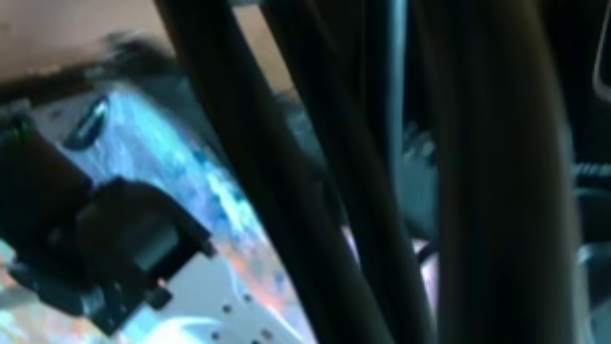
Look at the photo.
As far as I can tell, the spot at (224, 320) is 43cm from the camera.
As far as I can tell, the spot at (108, 226) is 43cm from the camera.
As far as I can tell, the spot at (152, 260) is 42cm from the camera.
As far as I can tell, the spot at (158, 175) is 111cm from the camera.
